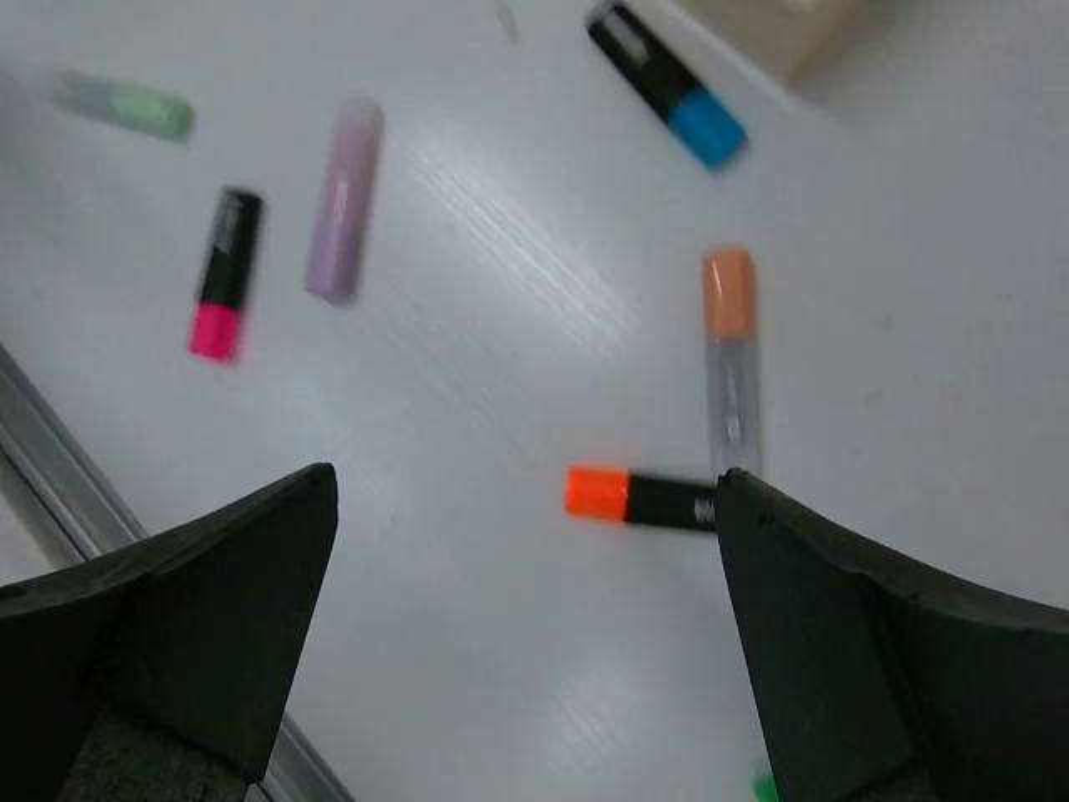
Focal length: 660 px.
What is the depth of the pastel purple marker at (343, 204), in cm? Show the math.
Actual span: about 12.3 cm
Edge pixels: (327, 299), (363, 97)
Span in the image = sqrt((363 - 327)^2 + (299 - 97)^2) = 205 px
Depth = focal length * actual span / span in the image = 660 * 12.3 / 205 = 39.6 cm
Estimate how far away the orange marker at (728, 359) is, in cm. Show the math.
Actual span: about 2.3 cm
Edge pixels: (708, 360), (755, 358)
Span in the image = sqrt((755 - 708)^2 + (360 - 358)^2) = 47 px
Depth = focal length * actual span / span in the image = 660 * 2.3 / 47 = 32.3 cm
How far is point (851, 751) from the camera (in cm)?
8.2
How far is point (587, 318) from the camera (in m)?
0.356
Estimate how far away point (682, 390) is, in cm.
34.4
